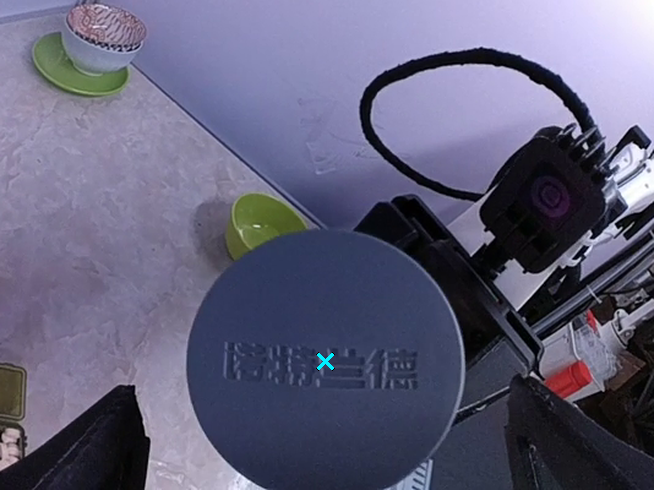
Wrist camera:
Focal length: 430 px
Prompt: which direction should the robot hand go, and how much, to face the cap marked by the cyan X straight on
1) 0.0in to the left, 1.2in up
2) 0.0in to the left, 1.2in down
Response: 1

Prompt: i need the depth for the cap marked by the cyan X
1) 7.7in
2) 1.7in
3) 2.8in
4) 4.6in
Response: 3

